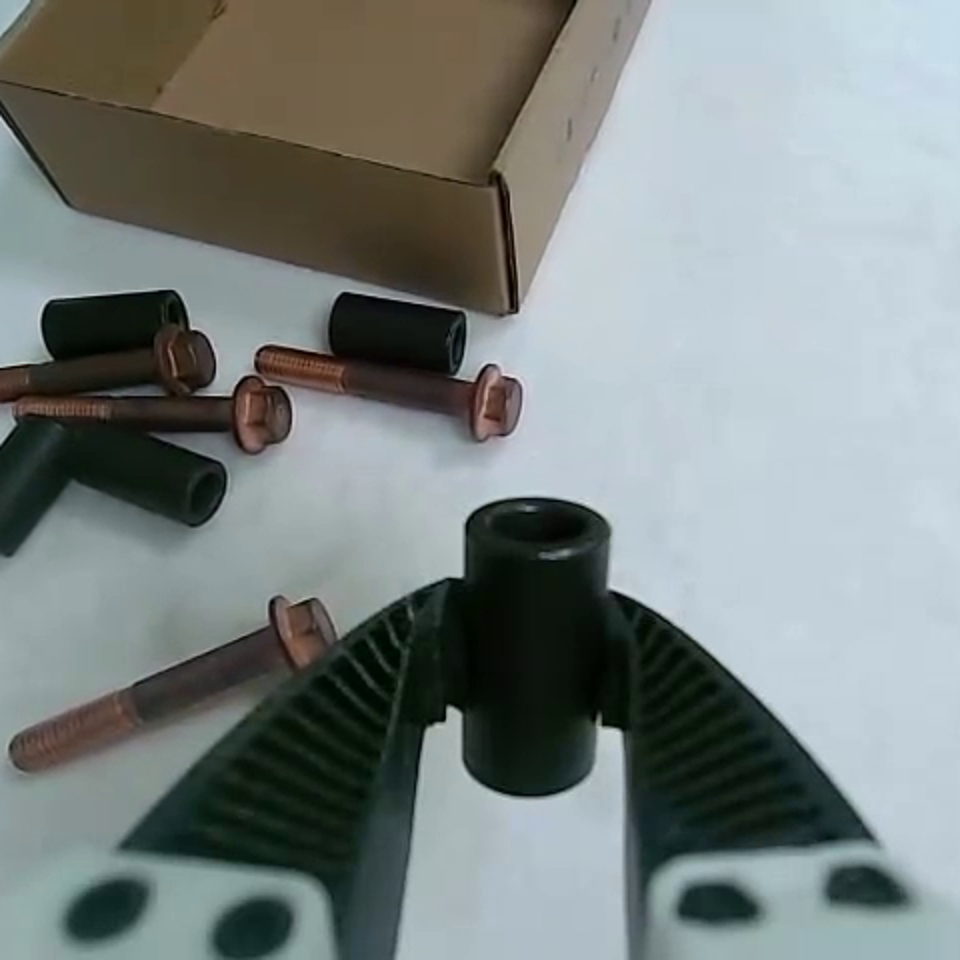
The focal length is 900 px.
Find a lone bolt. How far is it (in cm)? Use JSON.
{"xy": [165, 693], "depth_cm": 20.5}
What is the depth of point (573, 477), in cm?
23.6
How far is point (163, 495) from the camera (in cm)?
22.4
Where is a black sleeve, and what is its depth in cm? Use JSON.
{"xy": [533, 545], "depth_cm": 13.0}
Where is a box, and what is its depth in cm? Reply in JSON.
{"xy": [301, 191], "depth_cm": 23.7}
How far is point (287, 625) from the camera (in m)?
0.206
